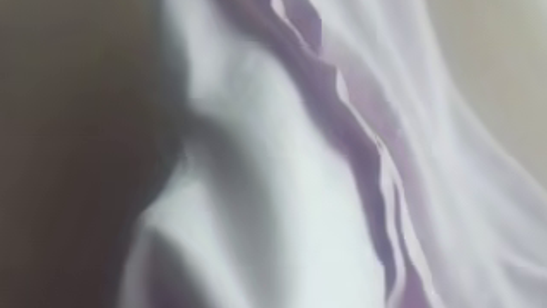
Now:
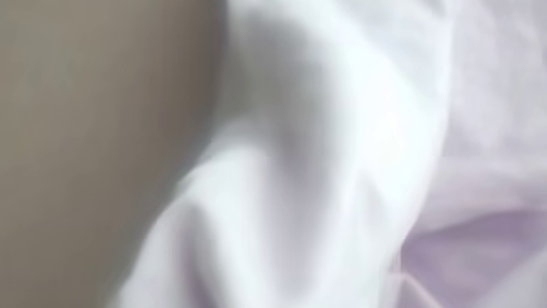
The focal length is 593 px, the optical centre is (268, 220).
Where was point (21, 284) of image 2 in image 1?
out of view
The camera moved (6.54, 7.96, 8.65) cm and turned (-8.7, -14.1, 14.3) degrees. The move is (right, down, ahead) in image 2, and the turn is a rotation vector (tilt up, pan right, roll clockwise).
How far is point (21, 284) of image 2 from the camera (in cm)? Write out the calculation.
Match in image 1: out of view, so can't triangulate
Estimated depth ~ 33.2 cm
